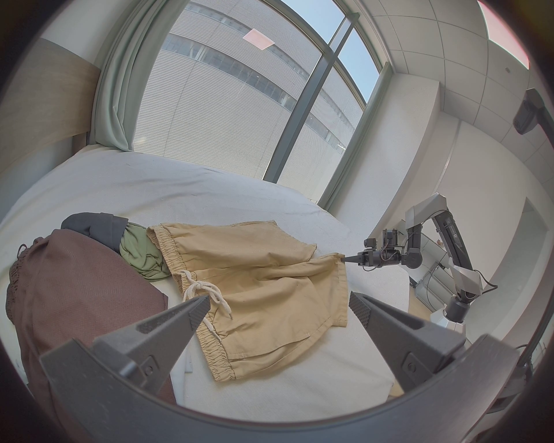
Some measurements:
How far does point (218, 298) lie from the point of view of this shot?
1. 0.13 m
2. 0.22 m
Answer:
2. 0.22 m
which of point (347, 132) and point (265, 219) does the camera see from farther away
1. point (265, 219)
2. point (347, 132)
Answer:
2. point (347, 132)
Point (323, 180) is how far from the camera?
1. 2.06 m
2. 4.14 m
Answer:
1. 2.06 m
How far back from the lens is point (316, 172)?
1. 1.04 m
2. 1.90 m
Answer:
2. 1.90 m
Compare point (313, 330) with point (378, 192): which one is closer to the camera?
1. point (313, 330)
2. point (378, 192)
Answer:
1. point (313, 330)
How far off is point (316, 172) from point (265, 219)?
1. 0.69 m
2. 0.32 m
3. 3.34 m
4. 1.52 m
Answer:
4. 1.52 m
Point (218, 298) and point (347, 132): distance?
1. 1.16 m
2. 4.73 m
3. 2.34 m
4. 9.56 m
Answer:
3. 2.34 m
